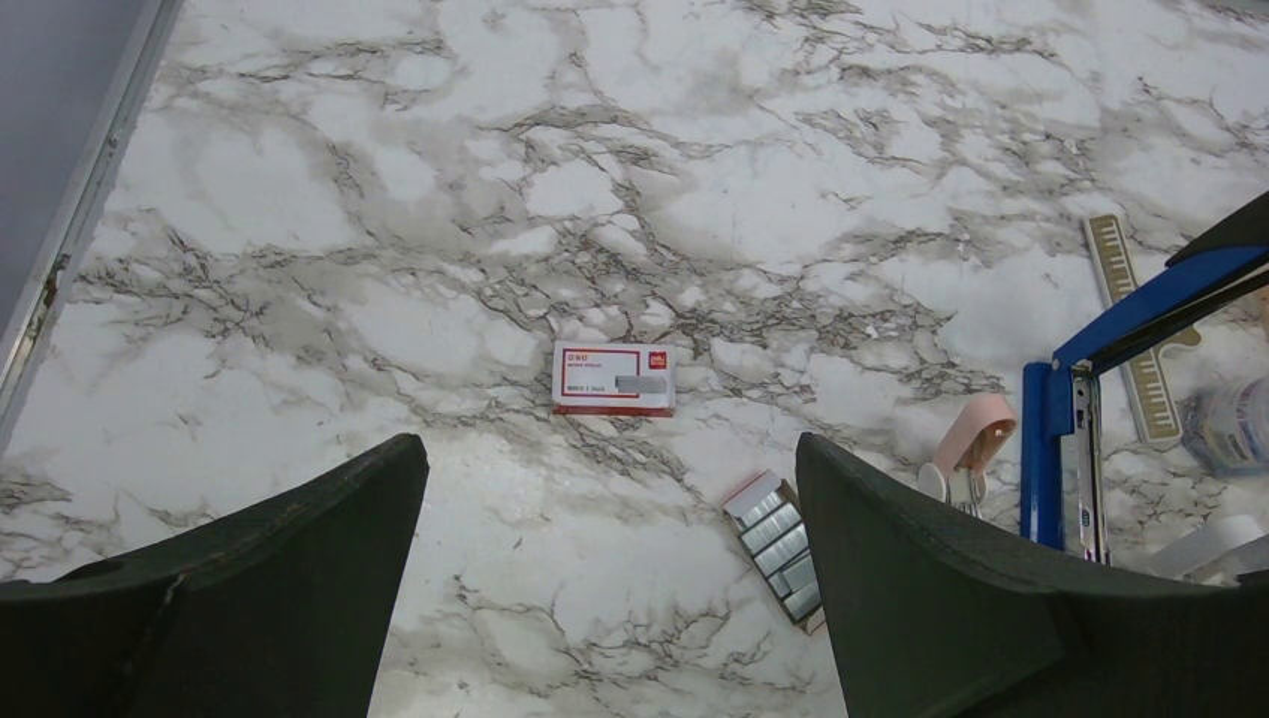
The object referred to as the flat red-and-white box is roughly 0.066 metres long.
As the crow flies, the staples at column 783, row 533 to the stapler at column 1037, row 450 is 0.160 metres.
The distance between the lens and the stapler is 0.375 metres.
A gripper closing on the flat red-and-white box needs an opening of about 0.038 metres.
